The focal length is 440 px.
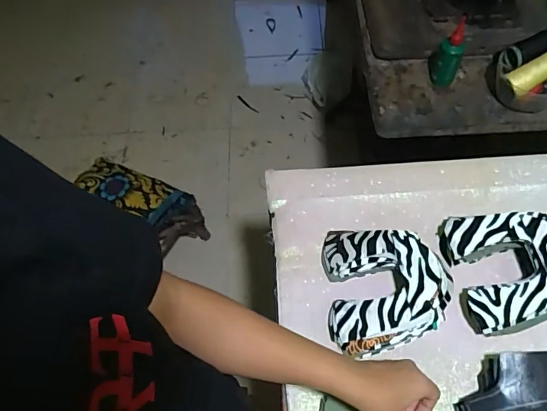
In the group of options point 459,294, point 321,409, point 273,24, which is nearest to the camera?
point 321,409

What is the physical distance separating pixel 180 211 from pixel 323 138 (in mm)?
702

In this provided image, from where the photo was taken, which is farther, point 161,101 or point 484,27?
point 161,101

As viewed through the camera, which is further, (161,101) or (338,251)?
(161,101)

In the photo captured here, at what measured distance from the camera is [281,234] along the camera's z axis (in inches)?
25.91

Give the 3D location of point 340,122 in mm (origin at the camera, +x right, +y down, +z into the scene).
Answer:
(254, -308, 1667)

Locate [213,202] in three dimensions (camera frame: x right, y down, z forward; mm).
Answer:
(-213, -9, 1598)

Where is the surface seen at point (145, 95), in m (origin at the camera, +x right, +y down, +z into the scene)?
(-0.521, -0.448, 1.862)

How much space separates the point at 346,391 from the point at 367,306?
0.152 m

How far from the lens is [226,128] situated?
5.788ft

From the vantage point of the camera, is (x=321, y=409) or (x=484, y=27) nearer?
(x=321, y=409)

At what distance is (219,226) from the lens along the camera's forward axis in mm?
1555

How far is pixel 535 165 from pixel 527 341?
282mm

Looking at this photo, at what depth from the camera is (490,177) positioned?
668mm

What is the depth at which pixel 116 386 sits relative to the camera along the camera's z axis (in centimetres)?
19.3

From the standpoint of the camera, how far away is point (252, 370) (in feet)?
1.310

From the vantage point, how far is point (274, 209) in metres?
0.671

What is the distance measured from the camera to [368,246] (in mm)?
595

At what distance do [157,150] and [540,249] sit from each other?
1.438 m

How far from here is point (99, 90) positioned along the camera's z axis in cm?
183.9

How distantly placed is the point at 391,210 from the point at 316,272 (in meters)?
0.154

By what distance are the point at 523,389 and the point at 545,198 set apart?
0.304m

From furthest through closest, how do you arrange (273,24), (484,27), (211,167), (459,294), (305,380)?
(273,24), (211,167), (484,27), (459,294), (305,380)
